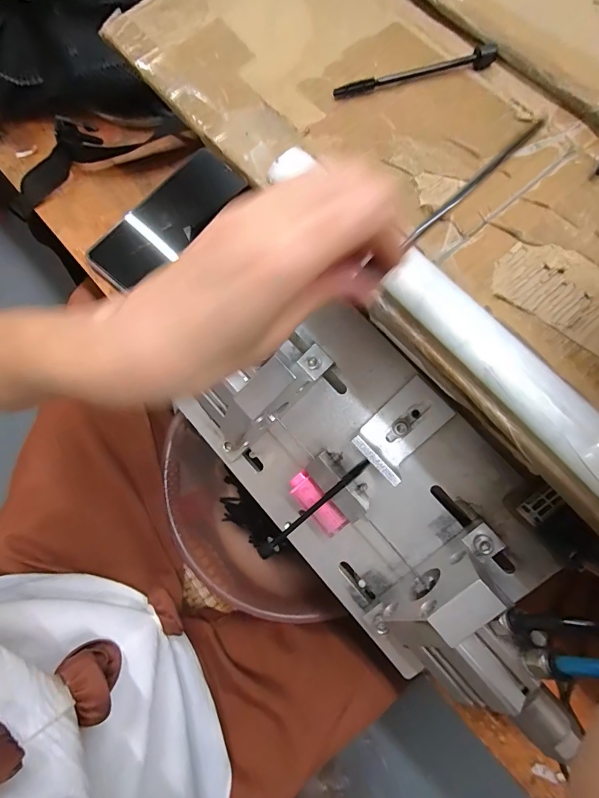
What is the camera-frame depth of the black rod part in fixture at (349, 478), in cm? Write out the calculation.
Edges: (260, 556), (370, 464)
Actual size across the view ≈ 9.7 cm
Size in pixels = √((370 − 260)² + (556 − 464)²) = 143 px
Focal length ≈ 380 px
Distance from the camera = focal length × actual size ÷ size in pixels = 380 × 9.7 ÷ 143 = 25.8 cm
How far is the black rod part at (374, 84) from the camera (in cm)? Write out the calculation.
Edges: (336, 99), (497, 52)
Actual size across the view ≈ 10.2 cm
Size in pixels = √((497 − 336)² + (99 − 52)²) = 168 px
Distance from the camera = focal length × actual size ÷ size in pixels = 380 × 10.2 ÷ 168 = 23.1 cm
